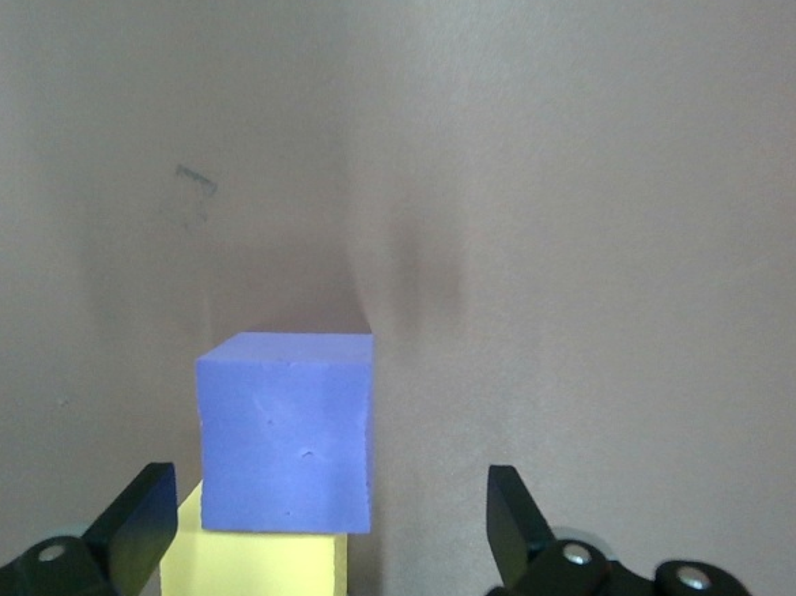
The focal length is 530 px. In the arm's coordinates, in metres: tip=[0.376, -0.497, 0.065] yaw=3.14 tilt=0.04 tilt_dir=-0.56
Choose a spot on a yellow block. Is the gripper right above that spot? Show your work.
Yellow block: at (217, 574)
Spot straight below the gripper: (334, 480)
Error right in the image ≈ -0.038 m
Error up in the image ≈ -0.027 m
Image right, in the arm's axes = (cos(yaw), sin(yaw)) = (cos(3.14), sin(3.14)) = (-1.000, 0.002)
Image up, in the arm's axes = (-sin(yaw), cos(yaw)) = (-0.002, -1.000)
Move = error right × image right + error up × image up = -0.038 × (-1.000, 0.002) + (-0.027) × (-0.002, -1.000) = (0.038, 0.027) m
Target = tip + move = (0.376, -0.497) + (0.038, 0.027) = (0.414, -0.470) m
Distance to move = √(0.038² + 0.027²) = 0.047 m
Lined up (within 0.02 m)? 0.047 ≥ 0.02, so no
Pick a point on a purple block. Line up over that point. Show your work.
Purple block: at (283, 398)
Spot straight below the gripper: (334, 480)
Error right in the image ≈ -0.016 m
Error up in the image ≈ 0.029 m
Image right, in the arm's axes = (cos(yaw), sin(yaw)) = (cos(3.14), sin(3.14)) = (-1.000, 0.002)
Image up, in the arm's axes = (-sin(yaw), cos(yaw)) = (-0.002, -1.000)
Move = error right × image right + error up × image up = -0.016 × (-1.000, 0.002) + 0.029 × (-0.002, -1.000) = (0.016, -0.029) m
Target = tip + move = (0.376, -0.497) + (0.016, -0.029) = (0.392, -0.526) m
Distance to move = √(0.016² + (-0.029)²) = 0.033 m
Lined up before the move (within 0.02 m)? 0.033 ≥ 0.02, so no
